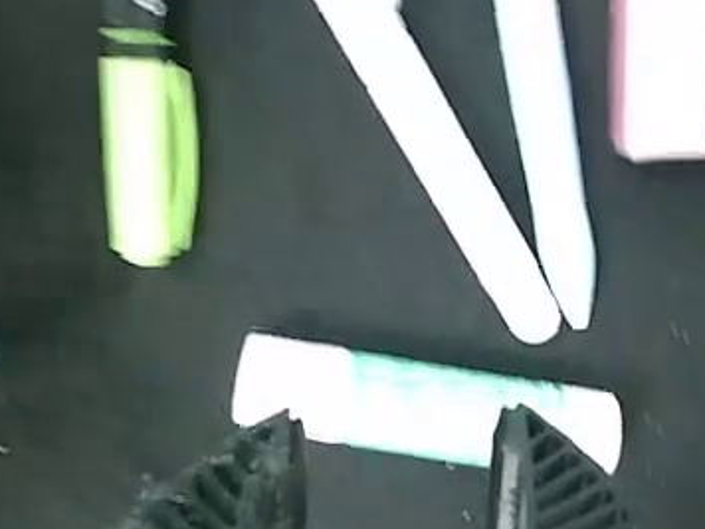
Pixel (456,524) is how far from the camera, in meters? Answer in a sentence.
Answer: Pixel (456,524) has a depth from the camera of 0.212 meters.
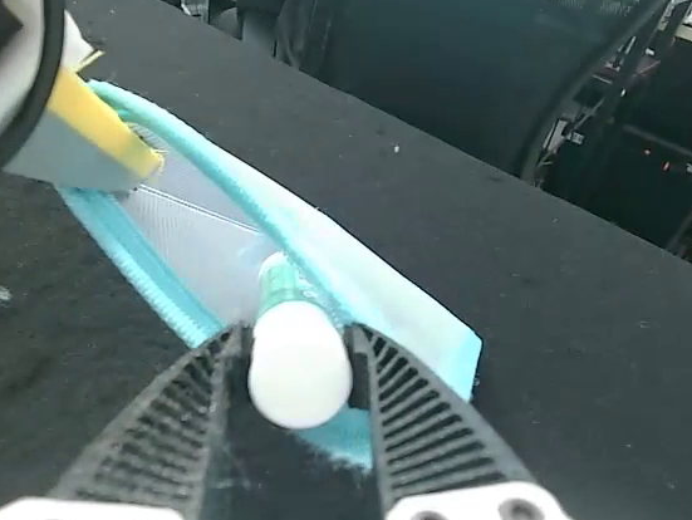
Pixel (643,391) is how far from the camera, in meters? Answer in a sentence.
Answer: Pixel (643,391) has a depth from the camera of 0.306 meters.
